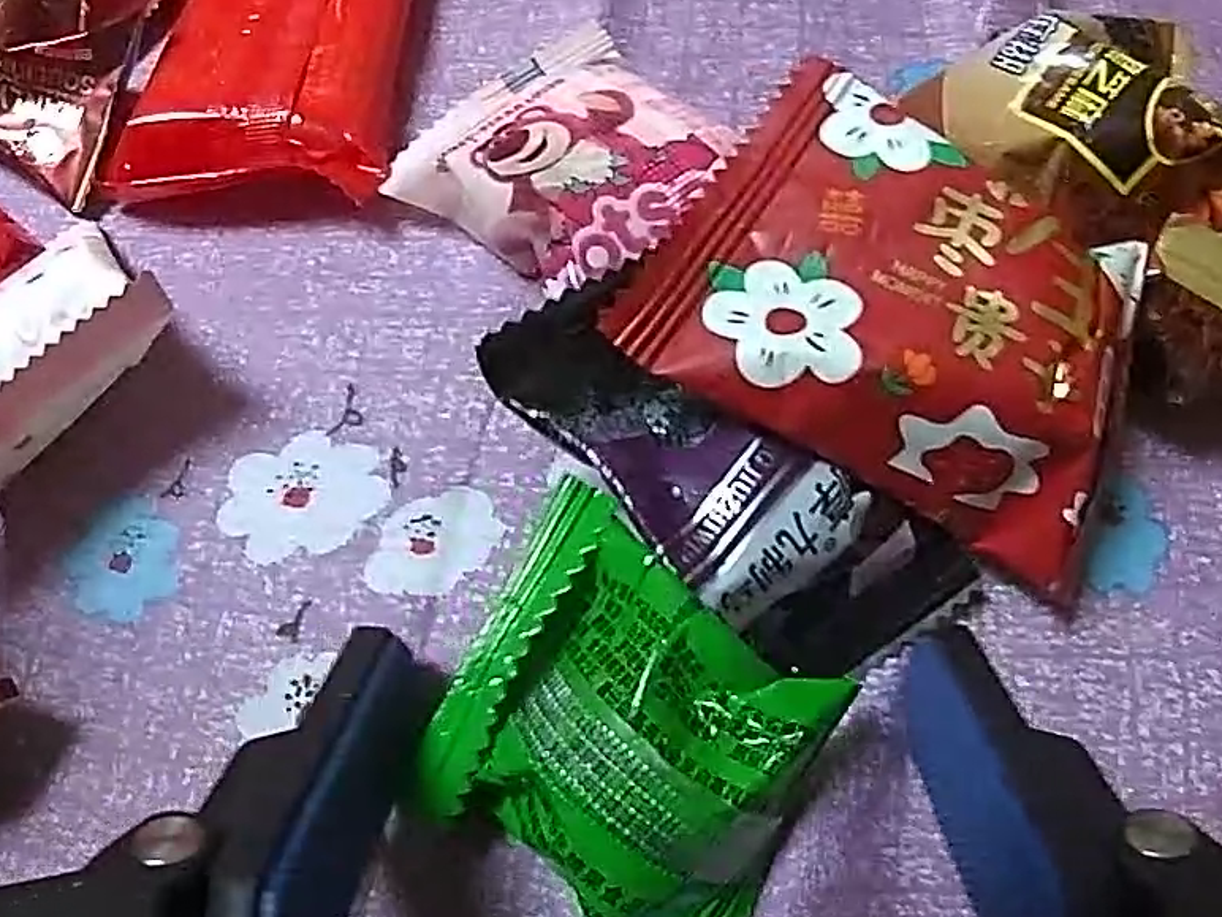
If the crinkled packet at column 608, row 718 and the dark red snack packet at column 863, row 296 swapped places, on which side of the dark red snack packet at column 863, row 296 would the crinkled packet at column 608, row 718 then be in the image, left or right?
a) right b) left
a) right
A scan reads the image's pixels row by row starting from the top. Which does it reach first, the crinkled packet at column 608, row 718 or the dark red snack packet at column 863, row 296?
a) the dark red snack packet b) the crinkled packet
a) the dark red snack packet
Hit the dark red snack packet at column 863, row 296 from its right side, as seen in the image: would it move toward the picture's middle?
a) yes b) no
a) yes
